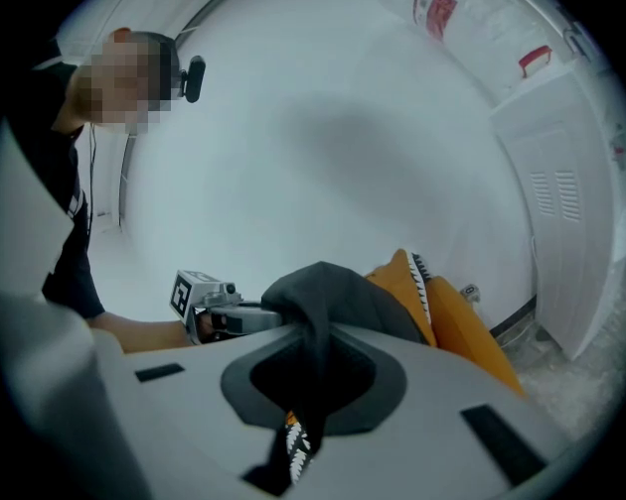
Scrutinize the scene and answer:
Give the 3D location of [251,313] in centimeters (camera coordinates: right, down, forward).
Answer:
(-7.1, 7.4, 16.0)

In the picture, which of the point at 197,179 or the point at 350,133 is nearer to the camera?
the point at 350,133

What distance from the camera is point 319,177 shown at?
0.412 metres

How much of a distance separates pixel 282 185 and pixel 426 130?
17.92 inches

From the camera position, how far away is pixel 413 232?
1.234 feet

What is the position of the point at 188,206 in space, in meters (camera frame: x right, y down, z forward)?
(-0.659, -0.226, 0.644)

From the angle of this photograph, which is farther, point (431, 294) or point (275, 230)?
point (275, 230)

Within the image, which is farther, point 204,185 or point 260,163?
point 204,185

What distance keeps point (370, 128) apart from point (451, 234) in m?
0.379

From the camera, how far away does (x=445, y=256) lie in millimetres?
363

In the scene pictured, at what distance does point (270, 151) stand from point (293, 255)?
363 mm

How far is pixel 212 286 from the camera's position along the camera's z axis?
198 millimetres

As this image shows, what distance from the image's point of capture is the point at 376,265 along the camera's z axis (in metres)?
0.439

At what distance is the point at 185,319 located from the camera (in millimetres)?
163

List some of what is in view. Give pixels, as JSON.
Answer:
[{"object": "backpack", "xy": [314, 324]}]

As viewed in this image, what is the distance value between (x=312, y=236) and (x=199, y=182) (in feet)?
1.987

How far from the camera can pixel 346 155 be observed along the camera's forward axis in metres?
0.369

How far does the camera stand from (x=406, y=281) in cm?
24.8
